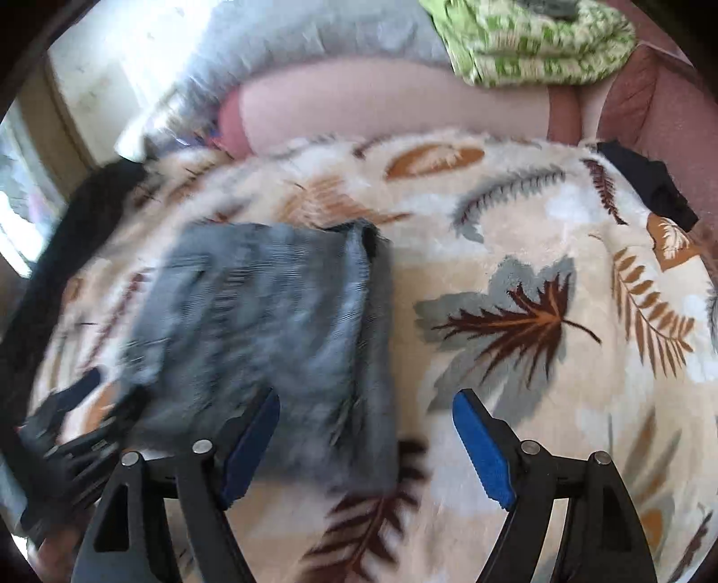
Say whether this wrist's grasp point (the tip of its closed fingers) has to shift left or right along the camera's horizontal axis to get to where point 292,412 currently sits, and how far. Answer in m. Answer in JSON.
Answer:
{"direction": "left", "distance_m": 0.039}

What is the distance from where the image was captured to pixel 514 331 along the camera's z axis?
18.3 centimetres

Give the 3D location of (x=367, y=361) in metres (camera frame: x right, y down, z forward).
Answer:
(0.003, 0.027, 0.161)

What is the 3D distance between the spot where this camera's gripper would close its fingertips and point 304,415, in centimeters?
3.8

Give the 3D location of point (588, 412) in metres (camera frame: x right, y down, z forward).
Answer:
(0.158, 0.068, 0.136)

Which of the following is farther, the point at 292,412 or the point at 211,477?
the point at 292,412

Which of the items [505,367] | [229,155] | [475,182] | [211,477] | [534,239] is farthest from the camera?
[229,155]

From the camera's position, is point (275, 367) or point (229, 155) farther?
point (229, 155)

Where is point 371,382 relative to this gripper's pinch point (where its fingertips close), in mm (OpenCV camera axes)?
(5, 2, 27)

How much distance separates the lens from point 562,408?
144mm

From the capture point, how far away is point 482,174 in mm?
294

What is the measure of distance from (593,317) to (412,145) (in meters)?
0.349

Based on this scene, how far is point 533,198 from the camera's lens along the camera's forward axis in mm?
254

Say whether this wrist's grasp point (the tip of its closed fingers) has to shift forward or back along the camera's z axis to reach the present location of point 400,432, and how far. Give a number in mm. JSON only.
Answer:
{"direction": "forward", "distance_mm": 30}

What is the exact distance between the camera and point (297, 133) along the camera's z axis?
43.8cm

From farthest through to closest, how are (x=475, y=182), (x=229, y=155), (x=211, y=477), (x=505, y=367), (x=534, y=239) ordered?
1. (x=229, y=155)
2. (x=475, y=182)
3. (x=534, y=239)
4. (x=505, y=367)
5. (x=211, y=477)

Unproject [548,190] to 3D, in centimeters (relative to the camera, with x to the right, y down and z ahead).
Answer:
(23.1, -15.5, 25.9)

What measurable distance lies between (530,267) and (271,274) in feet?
0.700

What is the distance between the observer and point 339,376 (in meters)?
0.150

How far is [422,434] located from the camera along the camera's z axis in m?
0.156

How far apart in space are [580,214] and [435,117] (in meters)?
0.309

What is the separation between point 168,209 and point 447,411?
528 millimetres

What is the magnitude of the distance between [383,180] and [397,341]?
0.714 feet

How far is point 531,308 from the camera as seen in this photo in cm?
18.9

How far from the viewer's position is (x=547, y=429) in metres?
0.140

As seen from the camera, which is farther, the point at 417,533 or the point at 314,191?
the point at 314,191

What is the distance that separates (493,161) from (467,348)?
294 millimetres
